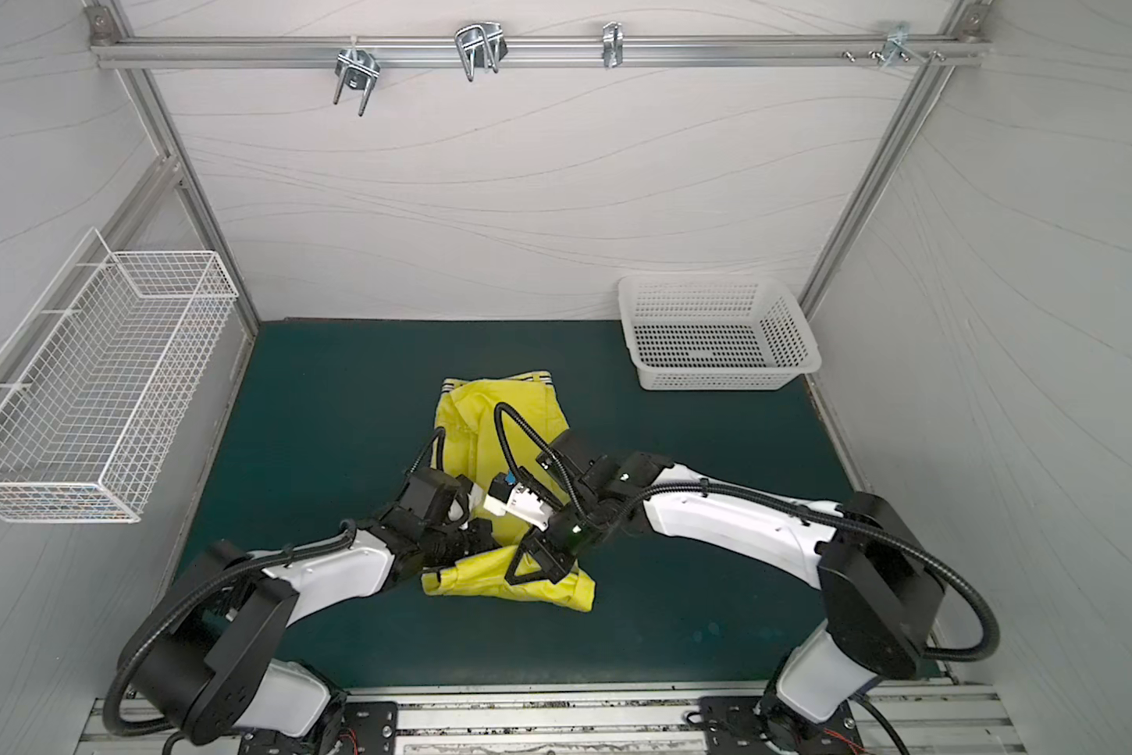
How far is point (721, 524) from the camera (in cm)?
53.9
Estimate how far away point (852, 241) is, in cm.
107.7
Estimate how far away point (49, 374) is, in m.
0.67
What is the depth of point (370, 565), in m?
0.60
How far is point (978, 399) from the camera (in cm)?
80.3
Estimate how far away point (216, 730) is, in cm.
43.5
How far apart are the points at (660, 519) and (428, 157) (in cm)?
71.1
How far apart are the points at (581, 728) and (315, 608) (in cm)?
44.2
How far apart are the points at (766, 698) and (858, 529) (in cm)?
33.1
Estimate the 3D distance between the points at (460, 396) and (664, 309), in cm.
49.4
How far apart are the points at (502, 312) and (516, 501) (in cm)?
58.7
